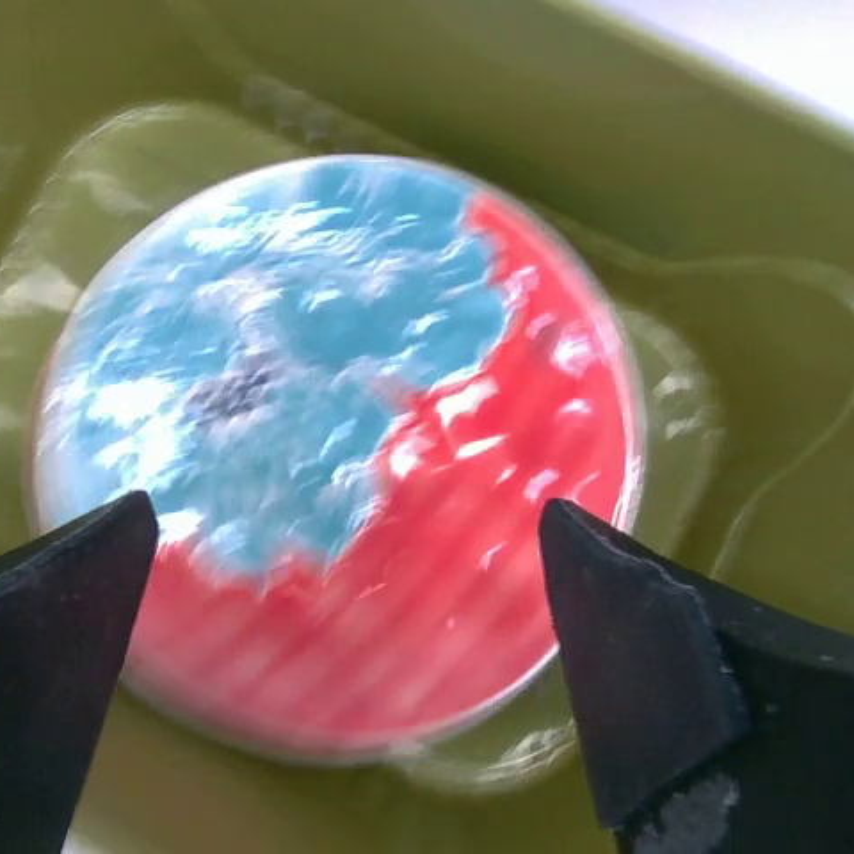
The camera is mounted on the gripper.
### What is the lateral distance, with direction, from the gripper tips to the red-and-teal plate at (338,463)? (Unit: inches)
0.3 to the left

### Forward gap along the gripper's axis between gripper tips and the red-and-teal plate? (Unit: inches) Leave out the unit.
3.2

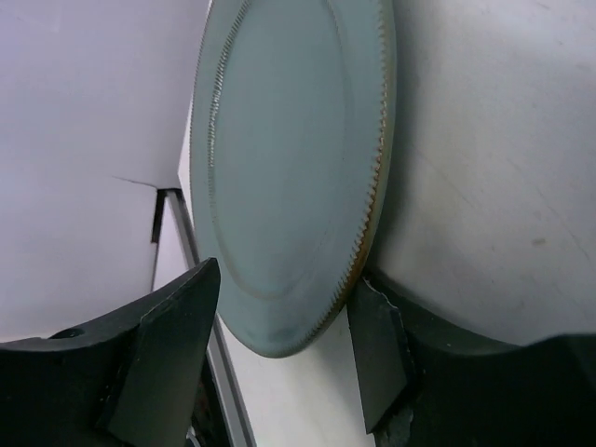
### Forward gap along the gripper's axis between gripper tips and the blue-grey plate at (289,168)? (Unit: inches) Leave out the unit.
2.0

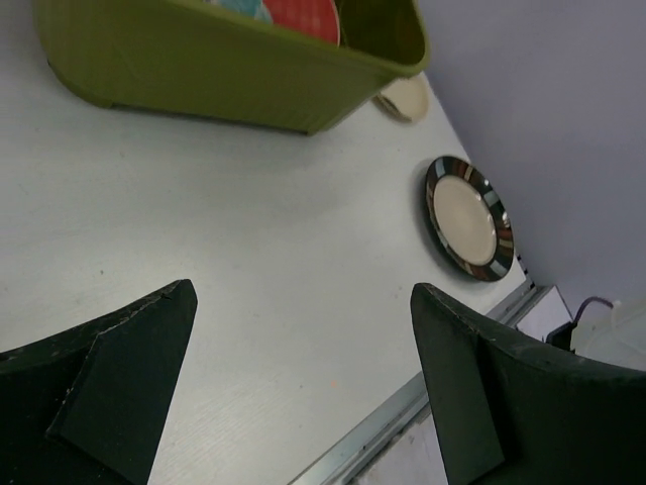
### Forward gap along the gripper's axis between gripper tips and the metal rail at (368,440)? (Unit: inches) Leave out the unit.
1.1

